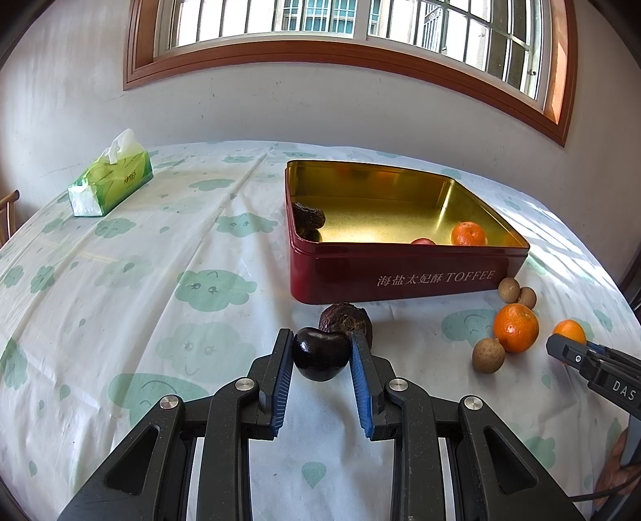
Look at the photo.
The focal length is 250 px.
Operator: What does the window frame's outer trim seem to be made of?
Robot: It looks like brown wood.
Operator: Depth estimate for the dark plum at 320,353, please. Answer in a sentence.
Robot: The depth is 10.5 centimetres.
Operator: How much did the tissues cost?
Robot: I can't tell the price of the tissues from a photo.
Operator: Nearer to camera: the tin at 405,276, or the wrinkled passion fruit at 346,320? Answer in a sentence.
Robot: That would be the wrinkled passion fruit.
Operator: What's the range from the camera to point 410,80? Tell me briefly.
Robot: 51.7 centimetres from the camera.
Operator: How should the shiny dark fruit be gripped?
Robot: Grip it gently around its sides, as its smooth skin could slip or bruise if squeezed hard.
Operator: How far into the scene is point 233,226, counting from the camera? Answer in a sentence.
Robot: I'd say 24.7 centimetres.
